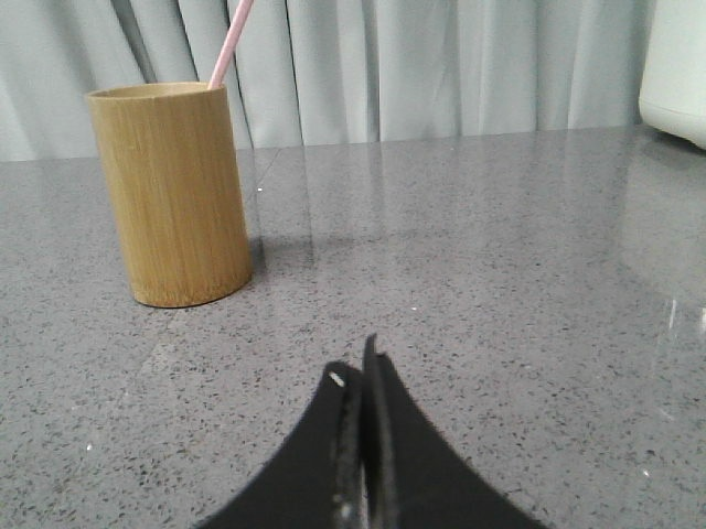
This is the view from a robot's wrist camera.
Prompt: Is the spot at 23,379 nearer the camera than the spot at 618,406, or is it the reverse?
Response: The spot at 618,406.

Prompt: What is the distance between the camera and the spot at 29,277? In metres, please. Round it.
Response: 0.41 m.

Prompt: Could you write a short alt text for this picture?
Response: A bamboo-like cup holding a thin pink stick stands on a gray tabletop in front of a pale curtain, with a dark gripper in the foreground.

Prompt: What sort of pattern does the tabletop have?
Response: Fine gray speckles

Prompt: Can you tell if the spot at 392,92 is closer to the camera than the chopstick at 230,42? (Y/N)
Response: N.

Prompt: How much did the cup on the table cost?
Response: The photo doesn't show what the cup cost, so I can't tell.

